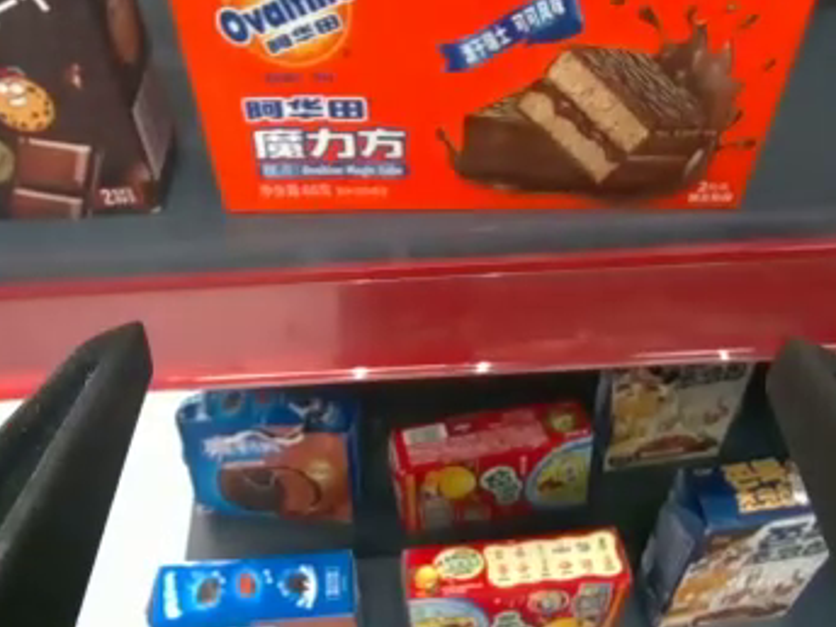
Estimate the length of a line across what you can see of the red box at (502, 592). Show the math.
Actual size ≈ 14.8 cm
Edge pixels: (408, 603), (630, 579)
Apparent size = sqrt((630 - 408)^2 + (603 - 579)^2) = 223 px
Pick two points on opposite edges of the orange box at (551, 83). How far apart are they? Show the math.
Actual size ≈ 17.1 cm
Edge pixels: (193, 83), (783, 83)
Apparent size = 783 - 193 = 590 px
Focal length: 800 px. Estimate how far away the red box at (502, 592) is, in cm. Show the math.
Depth = focal length * actual size / apparent size = 800 * 14.8 / 223 = 53.1 cm
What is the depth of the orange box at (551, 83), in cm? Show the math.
Depth = focal length * actual size / apparent size = 800 * 17.1 / 590 = 23.2 cm
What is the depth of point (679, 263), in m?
0.259
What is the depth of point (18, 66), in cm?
23.7
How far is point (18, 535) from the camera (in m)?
0.086
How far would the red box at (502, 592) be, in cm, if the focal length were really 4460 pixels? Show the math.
Depth = focal length * actual size / apparent size = 4460 * 14.8 / 223 = 296.0 cm
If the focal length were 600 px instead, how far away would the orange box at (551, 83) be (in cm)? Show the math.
Depth = focal length * actual size / apparent size = 600 * 17.1 / 590 = 17.4 cm
